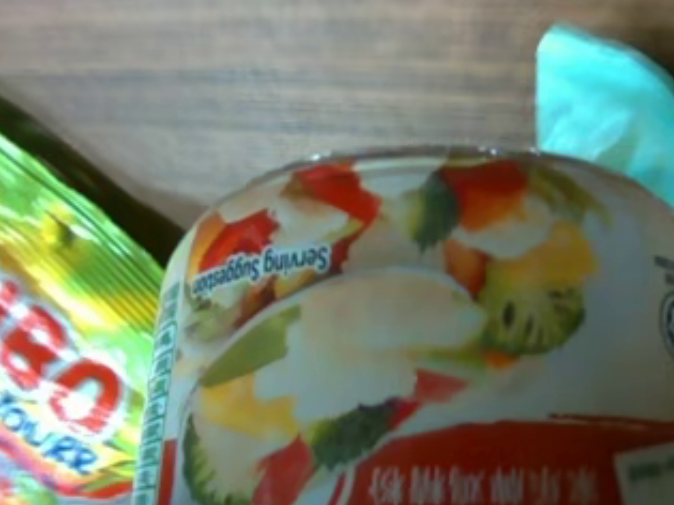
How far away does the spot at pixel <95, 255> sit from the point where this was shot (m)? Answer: Somewhere near 0.20 m.
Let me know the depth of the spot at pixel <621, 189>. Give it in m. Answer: That's 0.07 m.
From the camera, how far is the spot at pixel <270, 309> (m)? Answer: Roughly 0.07 m from the viewpoint.
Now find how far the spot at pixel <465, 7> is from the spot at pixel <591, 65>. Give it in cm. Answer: Somewhere around 3 cm.
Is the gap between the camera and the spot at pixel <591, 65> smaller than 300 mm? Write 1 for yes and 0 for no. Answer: 1
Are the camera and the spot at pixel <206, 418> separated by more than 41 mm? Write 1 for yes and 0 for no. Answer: 1
